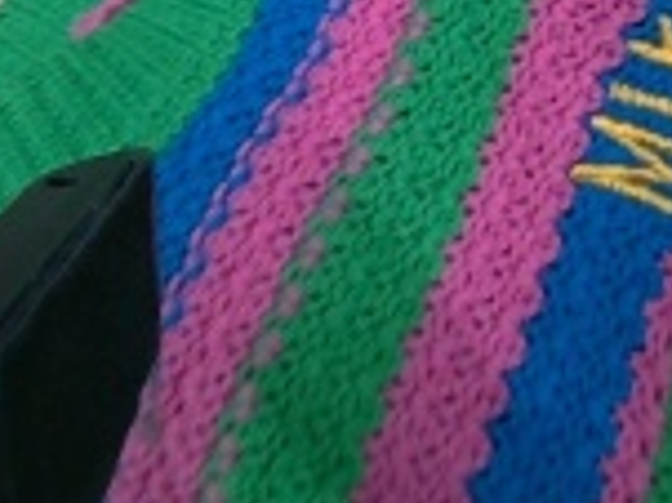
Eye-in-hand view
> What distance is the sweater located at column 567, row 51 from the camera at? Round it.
The camera is 5in from the sweater located at column 567, row 51.
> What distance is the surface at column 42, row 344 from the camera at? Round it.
The camera is 3in from the surface at column 42, row 344.
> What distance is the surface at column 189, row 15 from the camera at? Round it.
The camera is 5in from the surface at column 189, row 15.
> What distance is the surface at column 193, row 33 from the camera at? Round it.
The camera is 5in from the surface at column 193, row 33.
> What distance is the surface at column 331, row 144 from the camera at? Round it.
The camera is 5in from the surface at column 331, row 144.
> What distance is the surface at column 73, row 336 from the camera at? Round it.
The camera is 3in from the surface at column 73, row 336.
